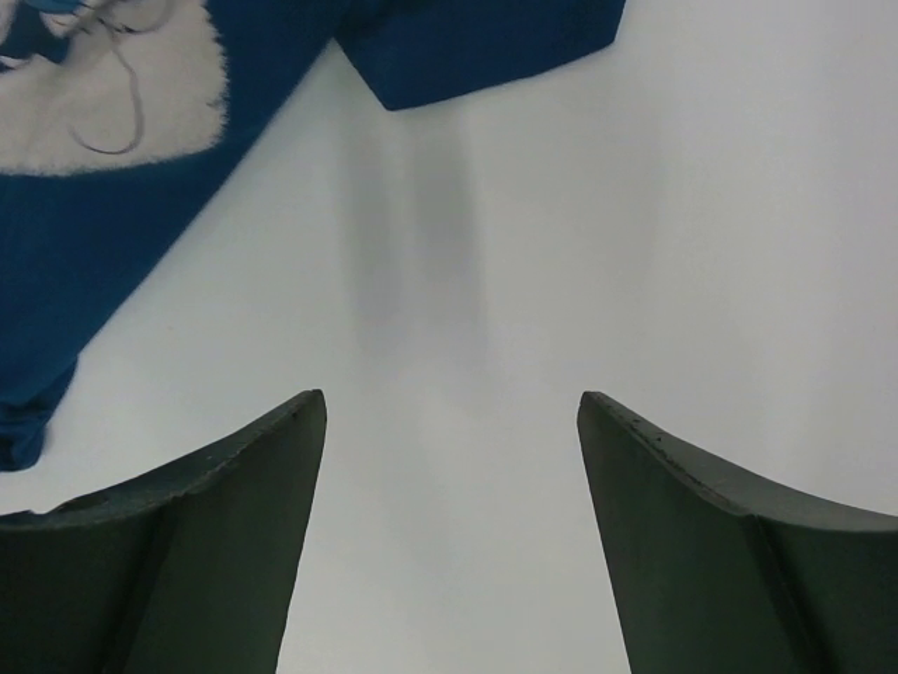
Lining my fingers up with the navy t-shirt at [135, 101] takes a sideways move of 13.4 cm left.
To be level with the navy t-shirt, the gripper must still advance 14.2 cm.
